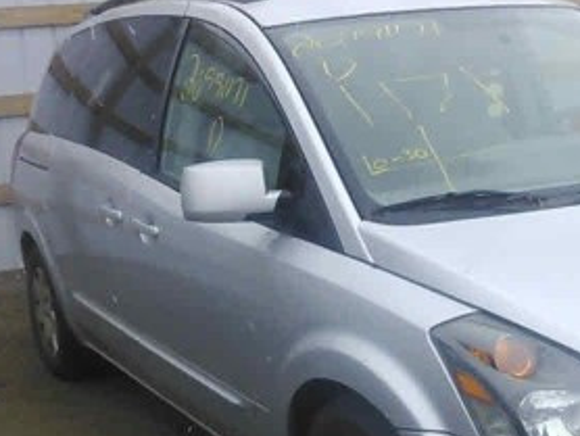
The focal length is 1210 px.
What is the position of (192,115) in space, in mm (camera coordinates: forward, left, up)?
(4084, 312, 331)

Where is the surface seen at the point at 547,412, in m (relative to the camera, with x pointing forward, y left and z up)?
(2.46, -0.53, -0.40)

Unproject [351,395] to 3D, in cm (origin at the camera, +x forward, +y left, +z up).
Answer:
(297, -15, -44)

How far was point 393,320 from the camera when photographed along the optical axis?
2822 mm

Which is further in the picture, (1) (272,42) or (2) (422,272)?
(1) (272,42)

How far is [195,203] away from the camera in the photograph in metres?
3.28

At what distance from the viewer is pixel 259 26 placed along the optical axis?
12.4 ft

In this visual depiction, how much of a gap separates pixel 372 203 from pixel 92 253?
73.6 inches

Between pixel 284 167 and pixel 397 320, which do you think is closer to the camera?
pixel 397 320

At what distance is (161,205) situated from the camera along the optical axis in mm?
4089

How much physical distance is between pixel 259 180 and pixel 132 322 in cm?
134

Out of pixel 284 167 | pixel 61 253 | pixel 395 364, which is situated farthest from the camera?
pixel 61 253

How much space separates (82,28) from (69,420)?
1.68m

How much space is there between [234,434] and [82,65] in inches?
82.8

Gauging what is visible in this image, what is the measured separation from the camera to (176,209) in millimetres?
3978

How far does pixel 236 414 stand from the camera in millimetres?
3665

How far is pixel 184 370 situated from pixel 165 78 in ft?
3.38

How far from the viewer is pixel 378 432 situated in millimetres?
2813

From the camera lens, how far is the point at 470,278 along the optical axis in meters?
2.76

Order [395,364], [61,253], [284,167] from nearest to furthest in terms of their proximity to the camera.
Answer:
[395,364] < [284,167] < [61,253]

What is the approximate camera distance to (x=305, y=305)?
10.4ft

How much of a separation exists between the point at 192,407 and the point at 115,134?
1.15 meters
